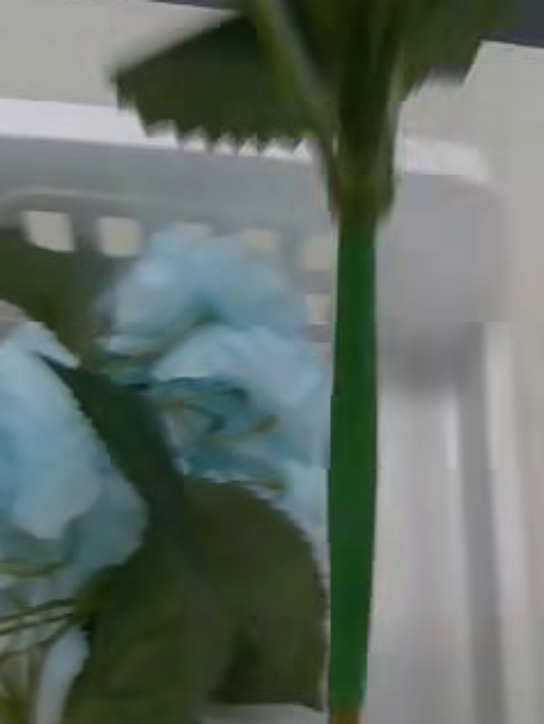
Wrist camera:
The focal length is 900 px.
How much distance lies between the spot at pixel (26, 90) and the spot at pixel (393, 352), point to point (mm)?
219
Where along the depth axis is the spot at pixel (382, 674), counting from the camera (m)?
0.356
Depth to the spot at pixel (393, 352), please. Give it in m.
0.407
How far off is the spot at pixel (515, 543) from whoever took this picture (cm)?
34.9
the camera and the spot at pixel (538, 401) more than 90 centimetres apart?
No
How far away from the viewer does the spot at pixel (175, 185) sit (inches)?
12.7
